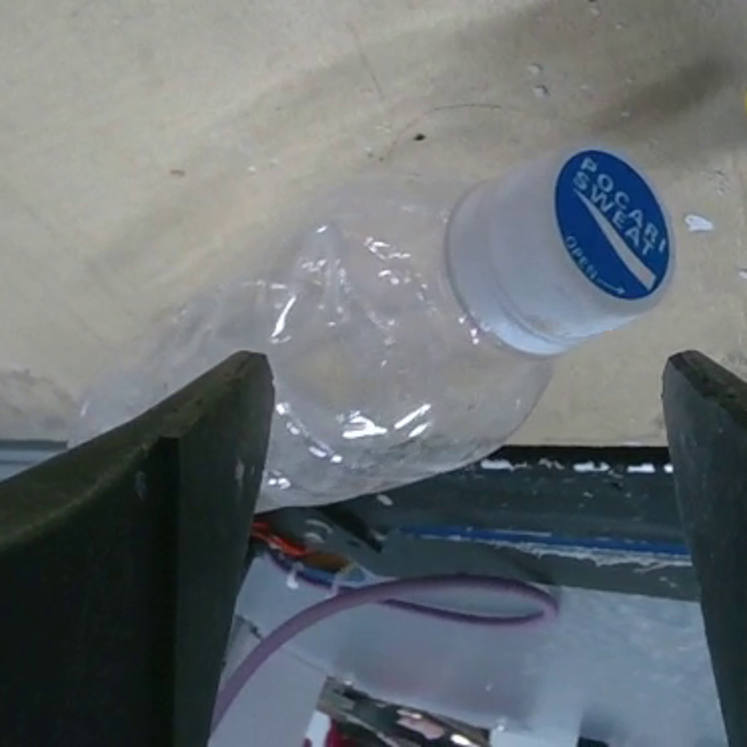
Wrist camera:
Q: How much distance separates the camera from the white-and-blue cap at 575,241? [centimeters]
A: 12.6 cm
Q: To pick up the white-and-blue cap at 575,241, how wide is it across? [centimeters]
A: 3.6 cm
